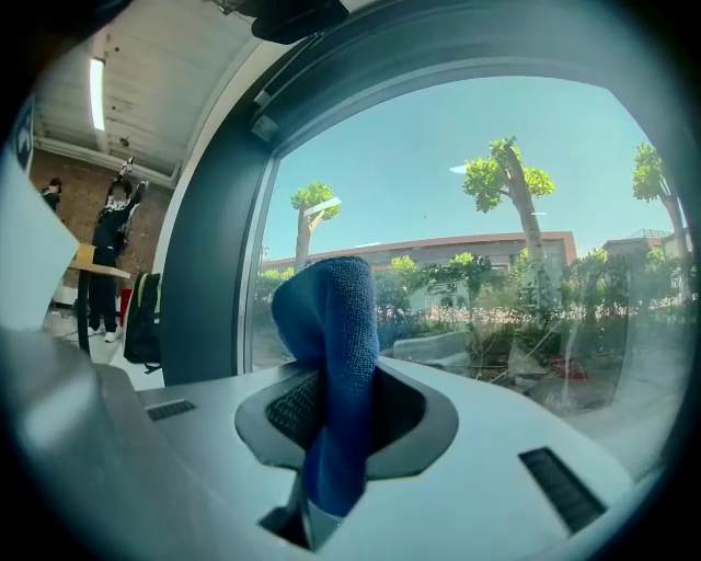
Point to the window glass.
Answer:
(472, 230)

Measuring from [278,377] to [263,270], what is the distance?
23.7 cm

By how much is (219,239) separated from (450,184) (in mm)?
322

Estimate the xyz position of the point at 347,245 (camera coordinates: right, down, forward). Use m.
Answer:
(-0.003, -0.041, 0.206)

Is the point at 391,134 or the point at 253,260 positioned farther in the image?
the point at 253,260

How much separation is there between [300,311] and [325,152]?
26.4 cm

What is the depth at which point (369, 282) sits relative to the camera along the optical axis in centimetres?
9.6

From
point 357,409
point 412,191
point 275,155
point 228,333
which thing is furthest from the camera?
point 275,155

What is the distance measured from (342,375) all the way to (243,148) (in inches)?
14.94

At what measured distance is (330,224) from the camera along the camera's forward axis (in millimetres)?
222

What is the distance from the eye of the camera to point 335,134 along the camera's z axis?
0.224m

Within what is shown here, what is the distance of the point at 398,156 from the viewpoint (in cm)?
17.9

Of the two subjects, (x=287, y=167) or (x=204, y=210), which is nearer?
(x=204, y=210)

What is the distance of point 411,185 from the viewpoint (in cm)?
17.2

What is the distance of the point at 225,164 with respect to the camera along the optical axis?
0.205 meters

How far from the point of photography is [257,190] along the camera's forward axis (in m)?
0.265

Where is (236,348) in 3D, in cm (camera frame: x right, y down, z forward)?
(-18.7, 11.6, 22.7)

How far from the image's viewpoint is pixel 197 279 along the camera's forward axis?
0.609 ft

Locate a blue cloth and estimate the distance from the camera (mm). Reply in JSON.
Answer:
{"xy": [332, 371], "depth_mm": 80}
